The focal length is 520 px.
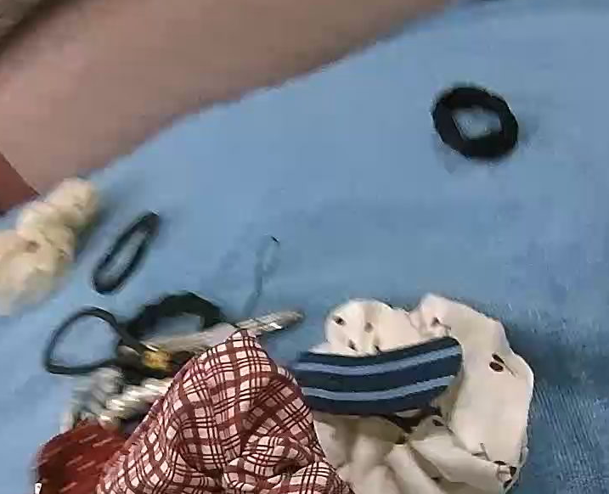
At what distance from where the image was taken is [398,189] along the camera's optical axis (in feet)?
0.806

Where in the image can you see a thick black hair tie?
[474, 120]

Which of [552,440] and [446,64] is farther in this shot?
[446,64]

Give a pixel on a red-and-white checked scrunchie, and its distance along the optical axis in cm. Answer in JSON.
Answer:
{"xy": [228, 446], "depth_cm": 11.9}

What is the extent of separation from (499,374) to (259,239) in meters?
0.166

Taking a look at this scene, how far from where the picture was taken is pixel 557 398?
143 millimetres

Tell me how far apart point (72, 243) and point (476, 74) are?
0.293 meters

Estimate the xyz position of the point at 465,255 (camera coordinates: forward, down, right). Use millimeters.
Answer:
(196, 1, 62)

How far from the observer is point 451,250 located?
0.201m

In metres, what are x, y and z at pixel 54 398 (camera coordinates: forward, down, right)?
(0.253, 0.077, -0.137)

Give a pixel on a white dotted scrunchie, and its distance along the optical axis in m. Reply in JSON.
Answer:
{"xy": [455, 446], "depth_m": 0.117}

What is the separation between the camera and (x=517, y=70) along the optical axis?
28.1 centimetres

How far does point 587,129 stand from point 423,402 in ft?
0.566

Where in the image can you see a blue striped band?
[380, 379]

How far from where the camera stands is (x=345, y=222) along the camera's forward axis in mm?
245

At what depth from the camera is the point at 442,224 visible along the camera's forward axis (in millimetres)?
214

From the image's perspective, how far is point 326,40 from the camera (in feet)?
1.427

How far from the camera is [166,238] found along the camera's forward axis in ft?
1.012

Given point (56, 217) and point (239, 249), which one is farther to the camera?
point (56, 217)

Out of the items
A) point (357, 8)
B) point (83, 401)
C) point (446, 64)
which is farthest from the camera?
point (357, 8)

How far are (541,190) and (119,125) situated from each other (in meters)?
0.411
